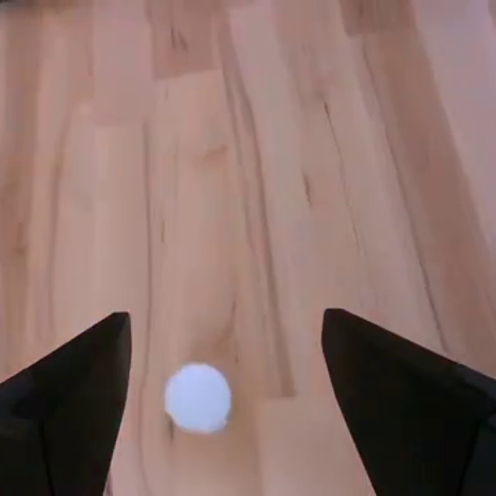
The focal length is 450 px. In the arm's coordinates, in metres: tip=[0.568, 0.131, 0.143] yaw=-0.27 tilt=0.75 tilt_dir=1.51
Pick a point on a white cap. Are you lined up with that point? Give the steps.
White cap: pixel (199, 391)
Going straight down, the gripper lands at: (254, 383)
Offset right in the picture ≈ -0.020 m
Offset up in the picture ≈ -0.008 m
Picture right, in the arm's axes = (cos(yaw), sin(yaw)) = (cos(-0.27), sin(-0.27)) = (0.964, -0.267)
Picture up, in the arm's axes = (-sin(yaw), cos(yaw)) = (0.267, 0.964)
Move = offset right × picture right + offset up × picture up = -0.020 × (0.964, -0.267) + (-0.008) × (0.267, 0.964) = (-0.021, -0.002) m
Target = tip + move = (0.568, 0.131) + (-0.021, -0.002) = (0.547, 0.129) m
Length of the move = √((-0.021)² + (-0.002)²) = 0.021 m
Lined up (within 0.02 m)? 0.021 ≥ 0.02, so no
